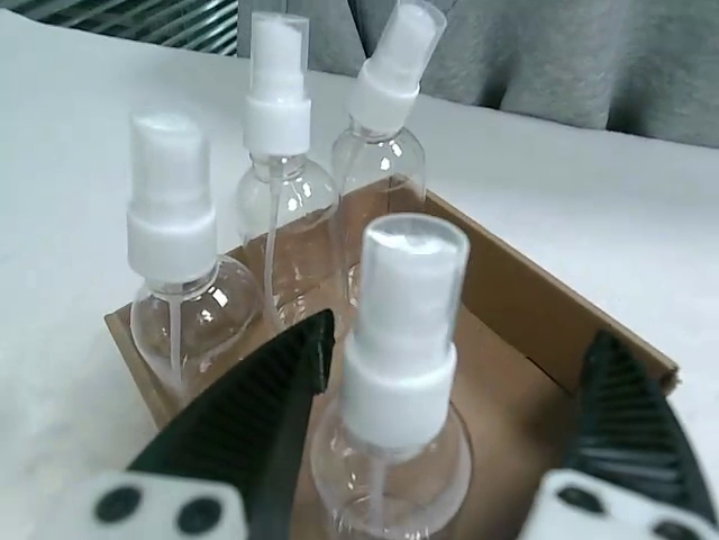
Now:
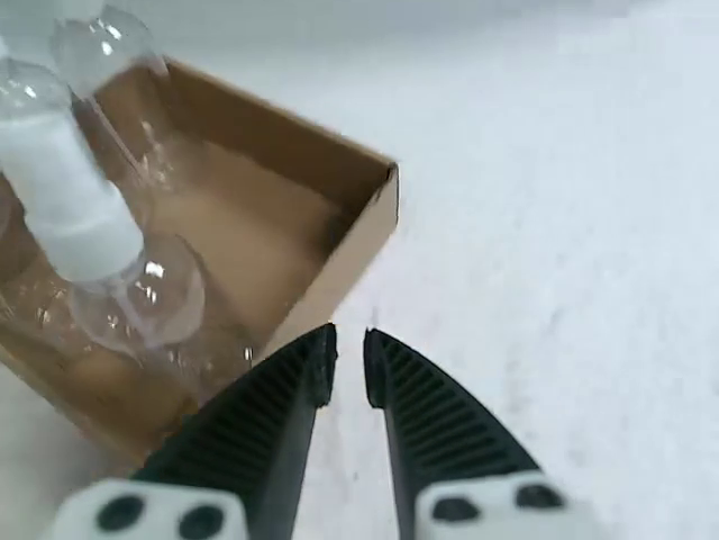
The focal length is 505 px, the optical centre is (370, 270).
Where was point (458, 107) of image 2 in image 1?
[693, 303]
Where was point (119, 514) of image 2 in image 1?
on the gripper
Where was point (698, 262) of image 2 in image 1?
out of view
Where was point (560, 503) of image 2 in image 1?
on the gripper
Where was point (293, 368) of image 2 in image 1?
on the gripper
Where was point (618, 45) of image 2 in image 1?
out of view
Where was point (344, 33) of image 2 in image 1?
[561, 198]
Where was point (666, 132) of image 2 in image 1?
out of view
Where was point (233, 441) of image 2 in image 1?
on the gripper
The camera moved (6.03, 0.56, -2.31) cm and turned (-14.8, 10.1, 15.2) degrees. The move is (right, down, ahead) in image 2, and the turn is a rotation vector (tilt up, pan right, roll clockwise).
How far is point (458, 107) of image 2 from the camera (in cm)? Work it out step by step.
In image 1: (693, 303)
Lens distortion: small
With the camera's turn undone = (693, 303) rotated by (14.8, -10.1, -15.2) degrees = (569, 105)
Disparity in x = 569 - 458 = 111 px
Pixels from centre = 569 - 370 = 199 px
Depth = (focal length · move right - pixels from centre · move ahead) / disparity = (505 · 6.03 - 199 · (-2.31)) / 111 = (3045.15 - (-459.69)) / 111 = 3504.84 / 111 = 31.6 cm
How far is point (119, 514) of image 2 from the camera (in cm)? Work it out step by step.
In image 1: it moves with the camera, so can't triangulate
Depth by eye ≈ 7.1 cm
